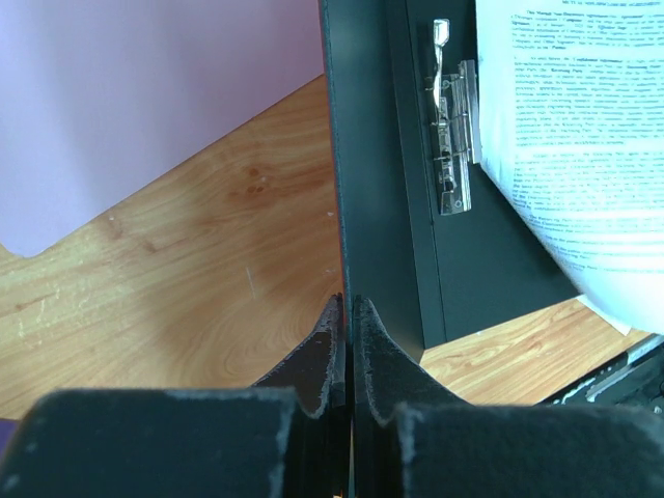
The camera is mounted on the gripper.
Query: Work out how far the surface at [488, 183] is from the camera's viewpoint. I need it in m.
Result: ~0.341 m
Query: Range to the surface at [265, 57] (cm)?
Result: ~27.9 cm
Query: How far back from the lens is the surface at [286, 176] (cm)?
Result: ~29.6 cm
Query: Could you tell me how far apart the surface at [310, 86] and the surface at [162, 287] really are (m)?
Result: ~0.158 m
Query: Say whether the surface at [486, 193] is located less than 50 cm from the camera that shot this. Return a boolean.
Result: true
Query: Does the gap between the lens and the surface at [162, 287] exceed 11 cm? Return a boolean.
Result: true
